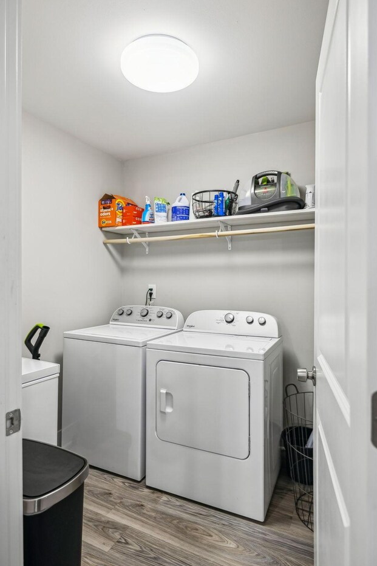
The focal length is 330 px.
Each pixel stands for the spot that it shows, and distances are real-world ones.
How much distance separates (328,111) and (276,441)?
1825 millimetres

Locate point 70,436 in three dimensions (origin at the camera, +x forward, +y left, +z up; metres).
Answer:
(2.31, 0.81, -1.05)

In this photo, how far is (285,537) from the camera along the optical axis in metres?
1.65

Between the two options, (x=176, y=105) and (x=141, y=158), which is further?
(x=141, y=158)

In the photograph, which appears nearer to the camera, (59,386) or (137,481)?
(137,481)

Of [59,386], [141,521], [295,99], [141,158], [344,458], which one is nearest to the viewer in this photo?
[344,458]

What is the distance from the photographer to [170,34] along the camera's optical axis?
1542mm

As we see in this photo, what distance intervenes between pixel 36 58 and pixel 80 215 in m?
1.11

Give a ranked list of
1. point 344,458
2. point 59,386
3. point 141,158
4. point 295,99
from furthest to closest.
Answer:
point 141,158 > point 59,386 > point 295,99 > point 344,458

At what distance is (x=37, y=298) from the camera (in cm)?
228

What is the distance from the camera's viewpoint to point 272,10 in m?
1.39

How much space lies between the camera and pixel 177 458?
1932mm

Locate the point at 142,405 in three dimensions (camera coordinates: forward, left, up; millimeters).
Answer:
(2065, 284, -752)

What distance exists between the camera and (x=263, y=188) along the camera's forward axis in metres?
2.29

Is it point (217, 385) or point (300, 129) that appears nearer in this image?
point (217, 385)

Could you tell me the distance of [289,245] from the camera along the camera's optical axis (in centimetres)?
239

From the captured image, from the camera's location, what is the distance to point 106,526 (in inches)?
67.6

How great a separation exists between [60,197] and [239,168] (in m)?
1.37

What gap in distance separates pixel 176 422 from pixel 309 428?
3.13ft

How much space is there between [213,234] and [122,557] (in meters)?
1.88

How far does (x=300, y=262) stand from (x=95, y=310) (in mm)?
1660

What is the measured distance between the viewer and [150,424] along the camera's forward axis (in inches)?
79.7

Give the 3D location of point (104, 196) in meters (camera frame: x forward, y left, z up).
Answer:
(2.80, 0.71, 0.72)
